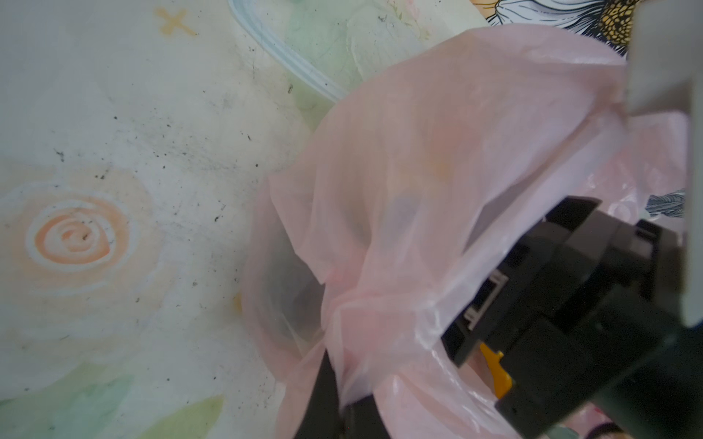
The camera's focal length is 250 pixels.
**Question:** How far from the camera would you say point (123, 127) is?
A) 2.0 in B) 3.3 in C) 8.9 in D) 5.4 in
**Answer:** D

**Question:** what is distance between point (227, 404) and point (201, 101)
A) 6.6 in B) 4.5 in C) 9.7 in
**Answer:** A

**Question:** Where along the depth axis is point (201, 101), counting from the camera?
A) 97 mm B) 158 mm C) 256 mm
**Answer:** B

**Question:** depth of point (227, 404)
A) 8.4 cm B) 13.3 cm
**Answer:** B

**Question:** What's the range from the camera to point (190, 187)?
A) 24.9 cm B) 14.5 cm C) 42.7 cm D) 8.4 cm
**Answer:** B

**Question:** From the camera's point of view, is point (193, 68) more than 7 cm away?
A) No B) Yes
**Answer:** B

